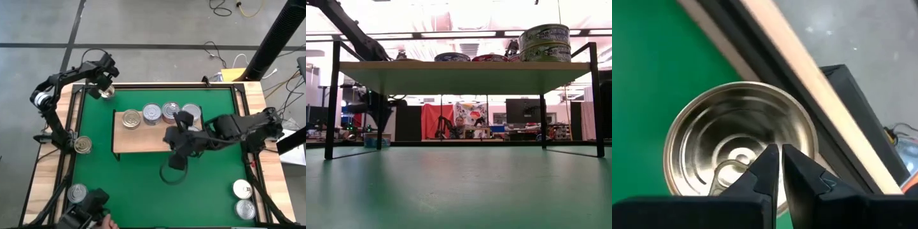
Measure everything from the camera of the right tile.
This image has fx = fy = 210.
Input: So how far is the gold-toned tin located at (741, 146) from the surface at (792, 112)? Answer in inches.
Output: roughly 1.3 inches
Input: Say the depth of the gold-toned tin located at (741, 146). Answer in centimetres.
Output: roughly 11.7 centimetres
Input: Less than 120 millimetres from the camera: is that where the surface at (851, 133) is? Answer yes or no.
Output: no
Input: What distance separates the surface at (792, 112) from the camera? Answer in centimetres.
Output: roughly 11.5 centimetres
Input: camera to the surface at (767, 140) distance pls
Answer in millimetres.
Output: roughly 118 millimetres
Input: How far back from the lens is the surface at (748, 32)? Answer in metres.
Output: roughly 0.132 metres
